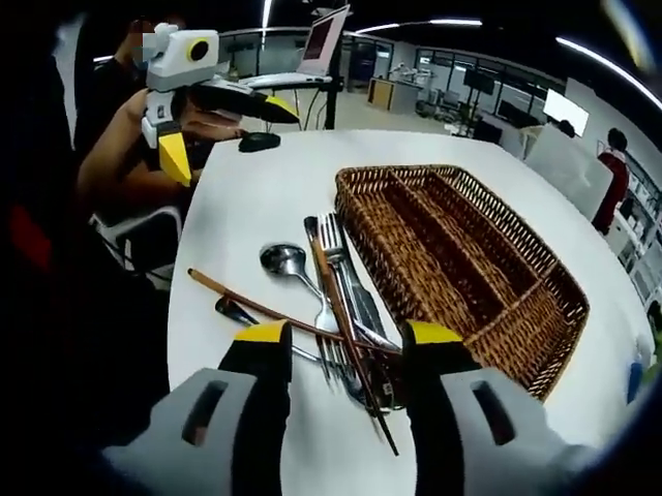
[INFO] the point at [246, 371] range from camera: 6.2 cm
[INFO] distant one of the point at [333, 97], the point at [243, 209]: the point at [333, 97]
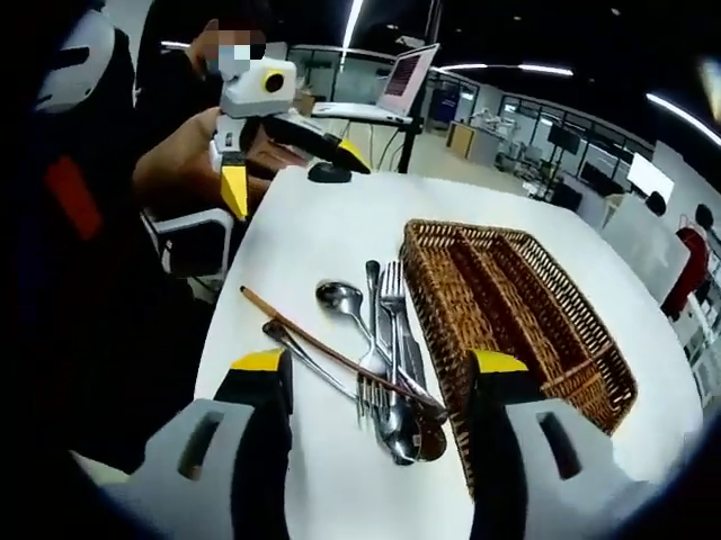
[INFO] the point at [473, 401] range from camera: 7.7 cm
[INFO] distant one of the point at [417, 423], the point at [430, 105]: the point at [430, 105]
